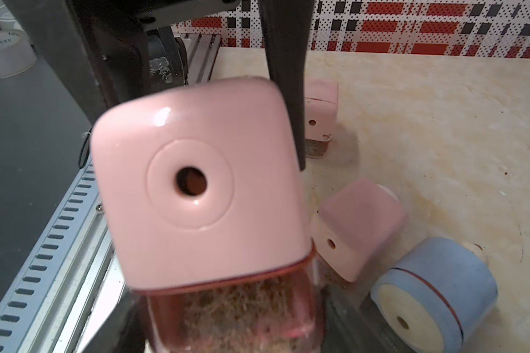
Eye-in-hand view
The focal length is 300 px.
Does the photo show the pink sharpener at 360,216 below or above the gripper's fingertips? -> Above
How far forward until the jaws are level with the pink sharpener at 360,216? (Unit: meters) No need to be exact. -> ~0.14 m
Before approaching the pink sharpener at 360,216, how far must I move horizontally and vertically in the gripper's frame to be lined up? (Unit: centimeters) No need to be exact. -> Right by 11 cm / down by 7 cm
